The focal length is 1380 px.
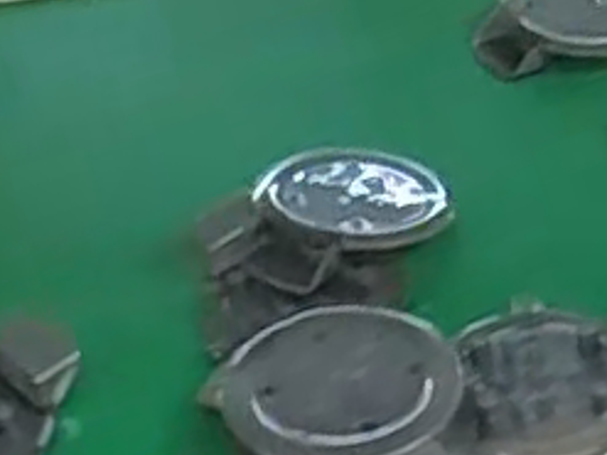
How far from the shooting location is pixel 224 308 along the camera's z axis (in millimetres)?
604

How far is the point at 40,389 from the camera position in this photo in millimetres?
565

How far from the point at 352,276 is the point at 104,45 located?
0.393 meters

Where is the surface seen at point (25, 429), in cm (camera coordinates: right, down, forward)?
(-10.6, 7.7, 55.9)

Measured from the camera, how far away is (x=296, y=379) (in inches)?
20.93

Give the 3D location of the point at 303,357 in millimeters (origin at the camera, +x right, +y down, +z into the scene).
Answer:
(1, 50, 542)

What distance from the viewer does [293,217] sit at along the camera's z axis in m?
0.612

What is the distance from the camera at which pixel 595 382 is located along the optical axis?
524mm

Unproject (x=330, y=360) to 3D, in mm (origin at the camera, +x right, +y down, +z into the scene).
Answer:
(11, 51, 540)

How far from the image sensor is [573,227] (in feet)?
2.085

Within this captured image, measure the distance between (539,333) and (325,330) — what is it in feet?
0.291

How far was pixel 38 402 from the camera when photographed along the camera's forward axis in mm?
564

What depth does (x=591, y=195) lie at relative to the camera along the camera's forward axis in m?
0.648

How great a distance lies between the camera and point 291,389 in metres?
0.528
